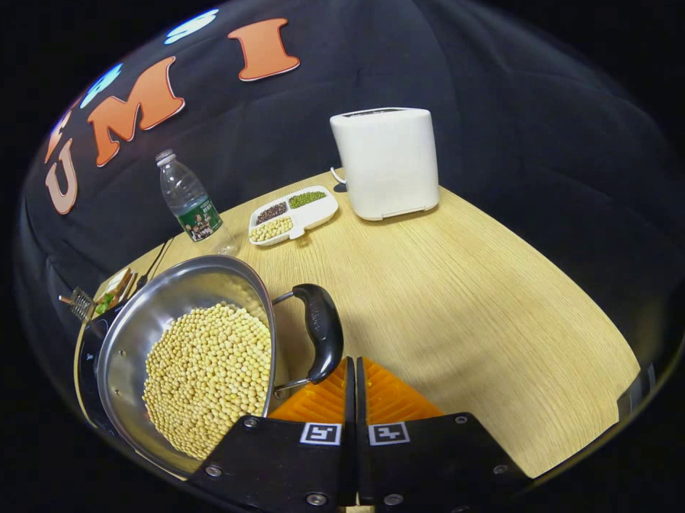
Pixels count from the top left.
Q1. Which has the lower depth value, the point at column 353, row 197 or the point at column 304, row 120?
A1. point at column 353, row 197

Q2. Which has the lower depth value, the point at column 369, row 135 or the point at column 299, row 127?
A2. point at column 369, row 135

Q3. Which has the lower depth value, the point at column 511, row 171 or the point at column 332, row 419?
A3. point at column 332, row 419

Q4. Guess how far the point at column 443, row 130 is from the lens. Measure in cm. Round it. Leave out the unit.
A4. 54

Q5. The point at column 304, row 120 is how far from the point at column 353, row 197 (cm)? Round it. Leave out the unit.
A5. 39

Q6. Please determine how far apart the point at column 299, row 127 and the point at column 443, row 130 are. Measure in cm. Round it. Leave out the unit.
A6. 41

